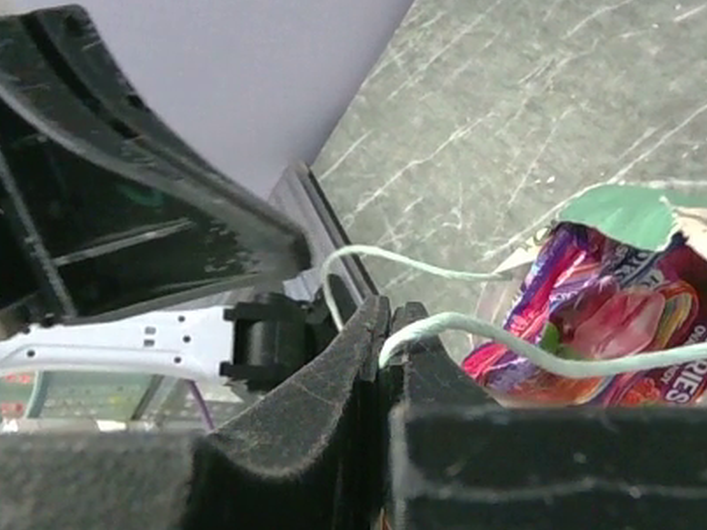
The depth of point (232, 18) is 73cm.
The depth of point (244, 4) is 73cm.
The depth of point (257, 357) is 60cm.
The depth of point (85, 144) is 21cm.
